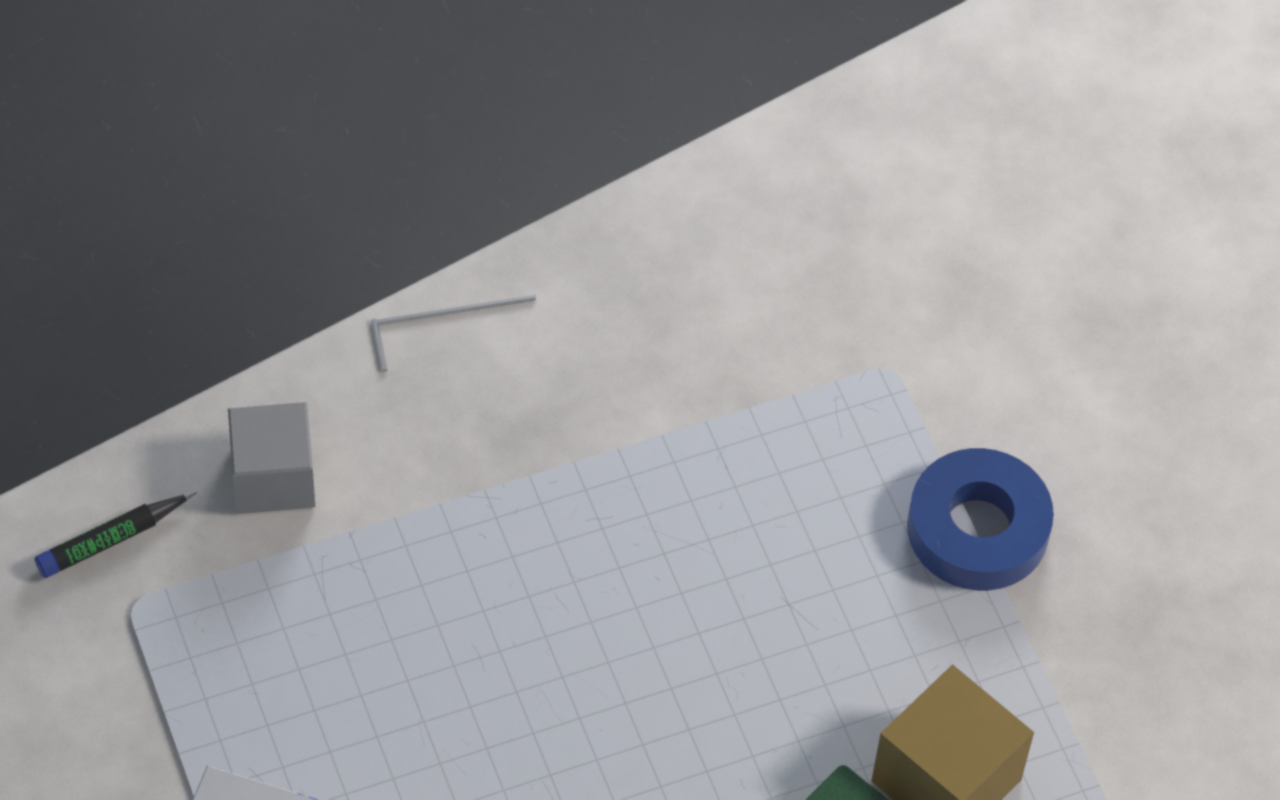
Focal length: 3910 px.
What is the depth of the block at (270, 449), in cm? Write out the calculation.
Actual size ≈ 5.3 cm
Endpoints: (267, 405), (275, 510)
Size in pixels = √((275 − 267)² + (510 − 405)²) = 105 px
Depth = focal length × actual size ÷ size in pixels = 3910 × 5.3 ÷ 105 = 197.4 cm
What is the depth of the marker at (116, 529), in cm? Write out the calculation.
Actual size ≈ 8.7 cm
Endpoints: (37, 568), (196, 492)
Size in pixels = √((196 − 37)² + (568 − 492)²) = 176 px
Depth = focal length × actual size ÷ size in pixels = 3910 × 8.7 ÷ 176 = 193.3 cm
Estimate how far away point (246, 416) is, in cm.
191.0
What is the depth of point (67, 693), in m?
1.871
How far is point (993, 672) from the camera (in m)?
1.891
